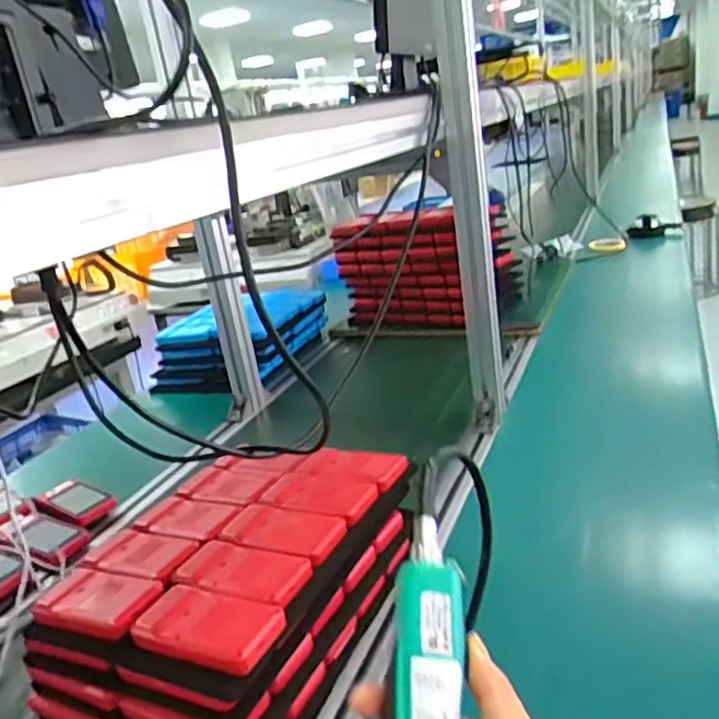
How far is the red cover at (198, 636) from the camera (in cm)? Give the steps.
Edges: (147, 610), (272, 646)
Physical size ≈ 10.6 cm
Apparent size = √((272 − 147)² + (646 − 610)²) = 130 px
Focal length ≈ 680 px
Depth = focal length × physical size ÷ apparent size = 680 × 10.6 ÷ 130 = 55.4 cm
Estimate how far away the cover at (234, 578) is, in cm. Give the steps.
Edges: (189, 558), (305, 585)
Physical size ≈ 10.7 cm
Apparent size = √((305 − 189)² + (585 − 558)²) = 119 px
Depth = focal length × physical size ÷ apparent size = 680 × 10.7 ÷ 119 = 61.1 cm
